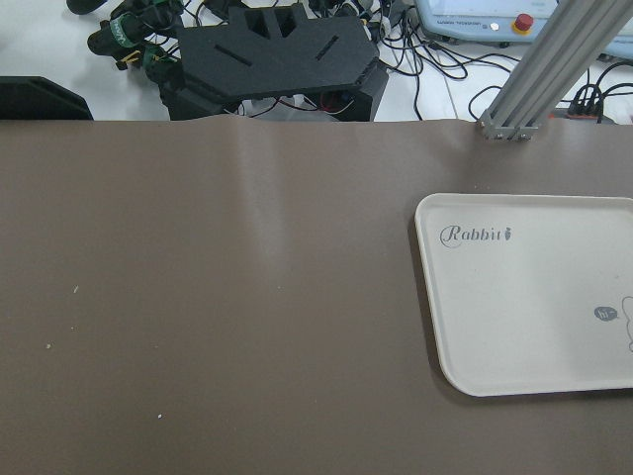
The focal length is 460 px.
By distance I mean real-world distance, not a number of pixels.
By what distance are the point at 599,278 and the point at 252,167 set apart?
410mm

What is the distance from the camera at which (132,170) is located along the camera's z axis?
0.495 meters

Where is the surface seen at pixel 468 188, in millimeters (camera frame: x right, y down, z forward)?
(180, -61, 546)

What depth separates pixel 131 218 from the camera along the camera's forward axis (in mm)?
471

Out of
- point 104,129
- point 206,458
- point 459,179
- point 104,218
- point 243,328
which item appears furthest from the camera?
point 459,179

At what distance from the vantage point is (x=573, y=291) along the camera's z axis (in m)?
0.504

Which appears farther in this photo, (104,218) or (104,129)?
(104,129)

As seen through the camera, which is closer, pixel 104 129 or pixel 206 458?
pixel 206 458

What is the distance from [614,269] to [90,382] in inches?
21.99

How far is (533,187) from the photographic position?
1.838 feet

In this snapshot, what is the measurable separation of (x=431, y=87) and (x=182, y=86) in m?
0.416

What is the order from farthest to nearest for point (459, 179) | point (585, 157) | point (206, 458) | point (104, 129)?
1. point (585, 157)
2. point (459, 179)
3. point (104, 129)
4. point (206, 458)

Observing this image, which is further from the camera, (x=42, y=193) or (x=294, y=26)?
(x=294, y=26)

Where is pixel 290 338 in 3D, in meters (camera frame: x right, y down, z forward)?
(-0.025, 0.094, 0.439)

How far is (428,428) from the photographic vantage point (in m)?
0.421

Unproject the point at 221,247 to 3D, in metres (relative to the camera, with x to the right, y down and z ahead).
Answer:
(-0.098, 0.008, 0.470)

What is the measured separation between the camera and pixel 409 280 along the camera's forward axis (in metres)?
0.484

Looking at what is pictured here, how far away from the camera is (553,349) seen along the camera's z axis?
0.471 metres

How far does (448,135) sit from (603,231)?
216 mm

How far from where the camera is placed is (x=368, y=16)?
2.495 feet

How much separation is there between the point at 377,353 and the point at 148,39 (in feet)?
1.771

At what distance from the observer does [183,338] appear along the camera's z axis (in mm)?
426

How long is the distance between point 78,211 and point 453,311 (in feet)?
1.299
